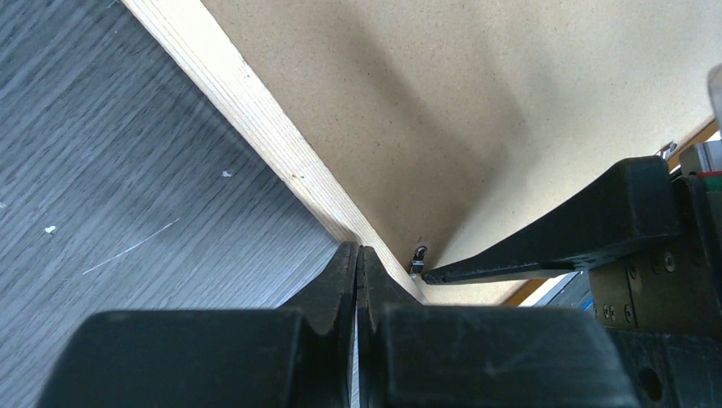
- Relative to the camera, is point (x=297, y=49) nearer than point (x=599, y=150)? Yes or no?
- Yes
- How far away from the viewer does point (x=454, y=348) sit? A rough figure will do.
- Seen from the camera, point (x=454, y=348) lies at a depth of 0.03 metres.
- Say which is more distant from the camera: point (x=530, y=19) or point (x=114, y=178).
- In terms of distance to the camera, between point (x=530, y=19) and point (x=114, y=178) the larger belongs to point (x=530, y=19).
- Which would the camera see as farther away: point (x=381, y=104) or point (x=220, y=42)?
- Of point (x=381, y=104) and point (x=220, y=42), the one with the larger depth is point (x=381, y=104).
